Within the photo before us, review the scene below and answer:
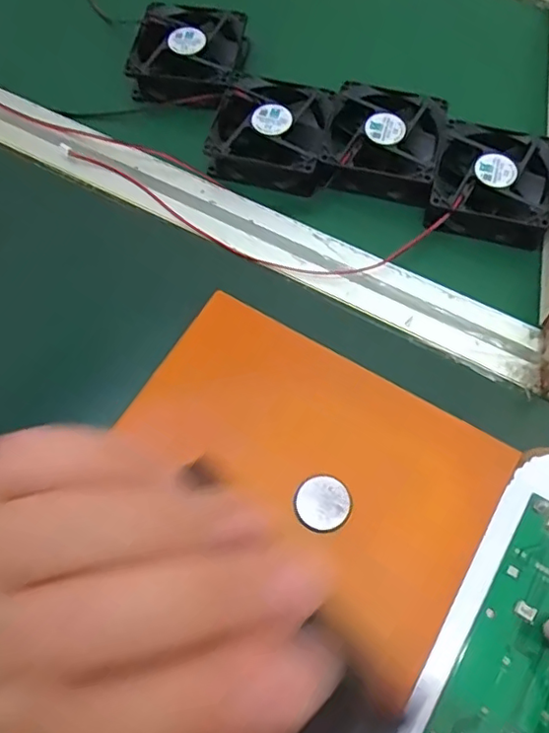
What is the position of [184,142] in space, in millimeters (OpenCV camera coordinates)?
(-74, -186, 491)

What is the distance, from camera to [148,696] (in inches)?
4.35

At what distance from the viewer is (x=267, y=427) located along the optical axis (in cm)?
33.7

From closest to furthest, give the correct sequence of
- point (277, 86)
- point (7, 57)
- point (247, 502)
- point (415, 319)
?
point (247, 502), point (415, 319), point (277, 86), point (7, 57)

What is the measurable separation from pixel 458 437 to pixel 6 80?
2.667ft

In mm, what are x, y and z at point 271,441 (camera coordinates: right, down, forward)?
(-1, 43, 333)

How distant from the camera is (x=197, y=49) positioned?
44.8cm

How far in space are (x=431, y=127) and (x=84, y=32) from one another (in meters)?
0.691

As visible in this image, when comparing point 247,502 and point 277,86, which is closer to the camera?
point 247,502

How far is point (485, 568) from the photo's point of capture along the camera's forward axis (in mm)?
291

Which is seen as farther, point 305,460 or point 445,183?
point 445,183

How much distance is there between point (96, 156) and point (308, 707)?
422 mm

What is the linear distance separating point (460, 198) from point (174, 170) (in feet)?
0.652

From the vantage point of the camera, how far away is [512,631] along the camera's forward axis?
0.912 ft

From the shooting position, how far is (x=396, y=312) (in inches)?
14.71

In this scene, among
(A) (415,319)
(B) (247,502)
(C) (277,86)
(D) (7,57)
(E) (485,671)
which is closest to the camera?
(B) (247,502)

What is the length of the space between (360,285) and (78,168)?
0.233 meters

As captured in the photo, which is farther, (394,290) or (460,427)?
(394,290)

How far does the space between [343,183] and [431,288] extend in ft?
0.323

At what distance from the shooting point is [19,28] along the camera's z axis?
2.580ft

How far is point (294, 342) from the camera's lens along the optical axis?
35.9 cm

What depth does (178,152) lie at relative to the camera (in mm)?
494

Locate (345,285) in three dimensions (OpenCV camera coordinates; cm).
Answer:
(4.7, -5.3, 38.2)
